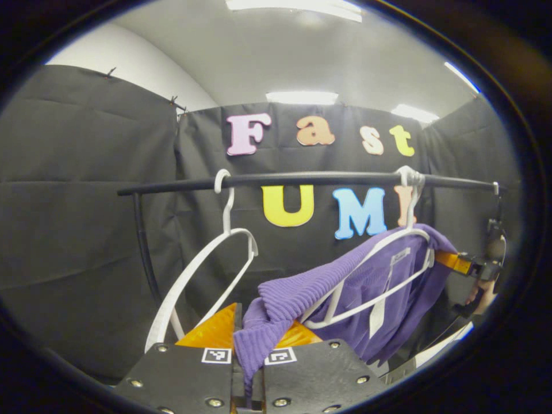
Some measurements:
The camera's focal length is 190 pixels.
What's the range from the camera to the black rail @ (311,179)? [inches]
9.1 in.

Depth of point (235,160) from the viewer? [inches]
41.3 in.

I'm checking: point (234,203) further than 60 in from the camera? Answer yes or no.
No.

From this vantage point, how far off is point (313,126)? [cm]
107.9 cm.

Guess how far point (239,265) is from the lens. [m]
0.961 m.

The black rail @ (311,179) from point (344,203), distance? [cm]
87.1 cm.

